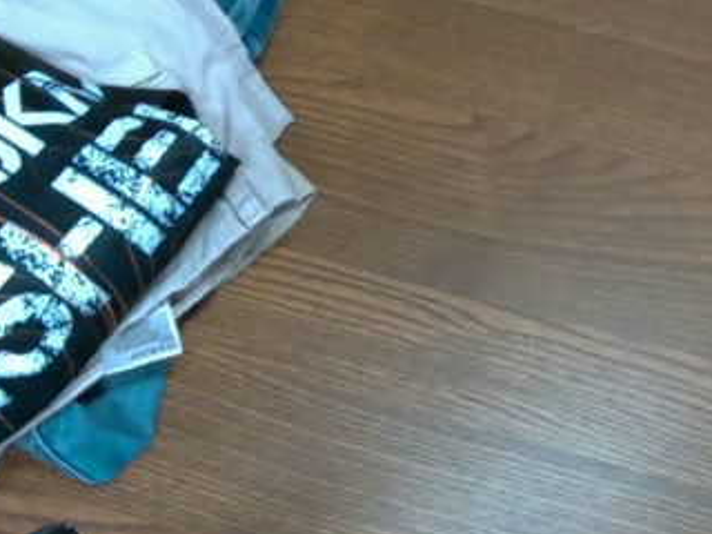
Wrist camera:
> which is deeper the point at 116,443 or the point at 410,58
Reply in plain English.
The point at 410,58.
> which is deeper the point at 366,381 or the point at 352,43
Reply in plain English.
The point at 352,43.
> which is deeper the point at 228,259 or the point at 208,170
Reply in plain English.
The point at 228,259.
> Tell me the distance from the viewpoint to the point at 561,210. [mm] Roughly is fine. Reply in plain English.
It's roughly 432 mm from the lens.
> What's the as-the-crow-flies distance from the point at 116,443 to the point at 561,210 (mm)? Roughly is fine. Reply in plain English.
roughly 279 mm
> I want to know how far the point at 366,381 is from the point at 410,58. [mm] Roughly is fine. Reply in plain English.
I'd say 216 mm.
> If I drew a straight line from the point at 208,170 to the point at 352,43, how long would it be (mm)? Roughly is fine. Reply in plain English.
My estimate is 186 mm.
